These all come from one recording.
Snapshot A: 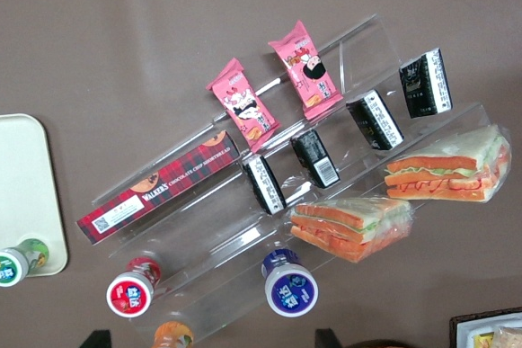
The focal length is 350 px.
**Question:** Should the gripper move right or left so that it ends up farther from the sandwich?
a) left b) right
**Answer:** a

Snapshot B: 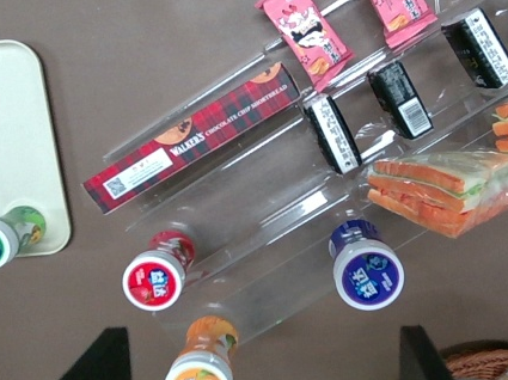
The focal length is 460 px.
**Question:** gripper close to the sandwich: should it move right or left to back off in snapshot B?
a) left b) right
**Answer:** a

